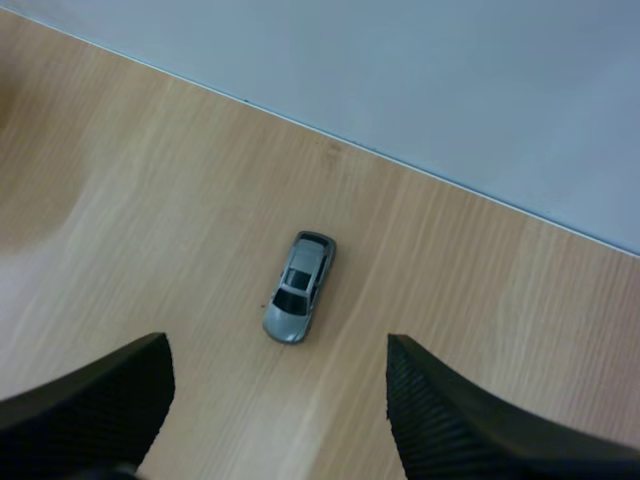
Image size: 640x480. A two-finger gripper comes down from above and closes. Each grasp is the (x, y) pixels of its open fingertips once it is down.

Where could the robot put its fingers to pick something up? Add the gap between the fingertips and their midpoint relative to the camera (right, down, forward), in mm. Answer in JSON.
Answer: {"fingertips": [[265, 274], [338, 302]], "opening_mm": 48, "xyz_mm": [-13, 27, 234]}

